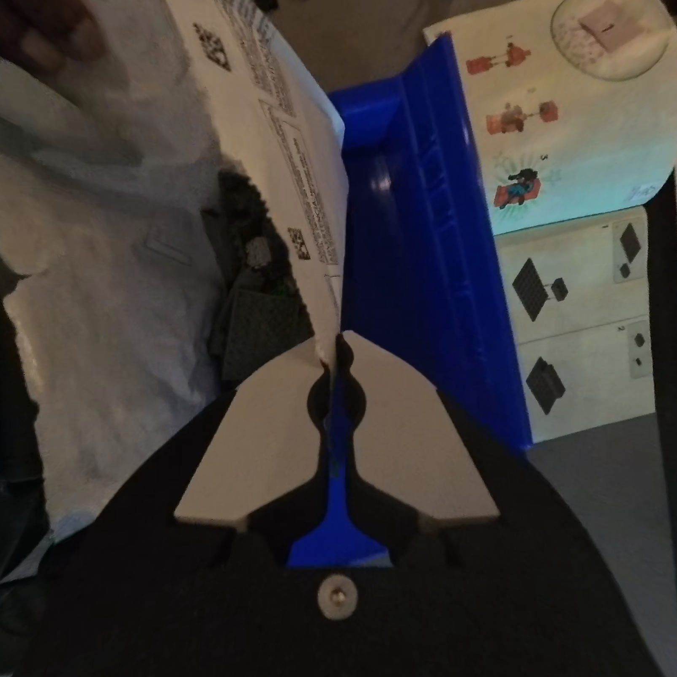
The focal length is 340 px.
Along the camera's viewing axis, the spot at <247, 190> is 20.3 cm out.
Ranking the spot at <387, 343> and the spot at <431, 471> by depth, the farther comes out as the spot at <387, 343>.
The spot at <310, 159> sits 13.9 cm from the camera.
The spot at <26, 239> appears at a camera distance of 14.2 cm.
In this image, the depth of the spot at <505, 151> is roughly 26.0 cm.
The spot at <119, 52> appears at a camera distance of 13.3 cm.
